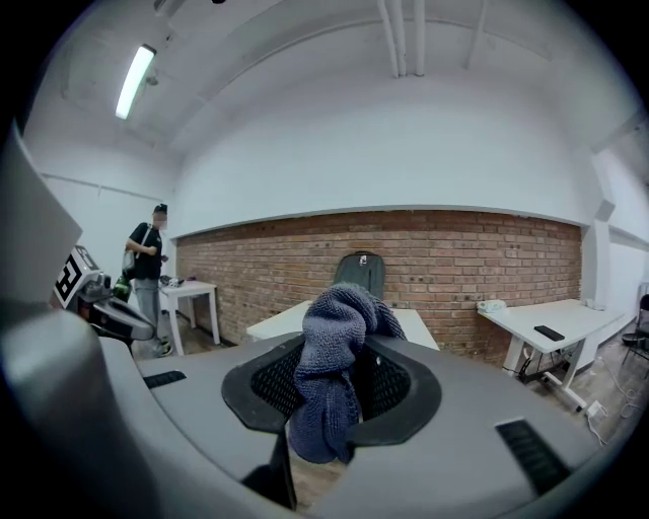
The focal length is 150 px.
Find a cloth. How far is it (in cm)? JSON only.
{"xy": [340, 356], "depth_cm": 7.9}
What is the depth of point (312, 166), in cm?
104.8
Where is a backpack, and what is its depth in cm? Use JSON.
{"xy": [360, 275], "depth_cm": 87.3}
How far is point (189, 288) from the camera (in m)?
1.328
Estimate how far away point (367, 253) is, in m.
0.994
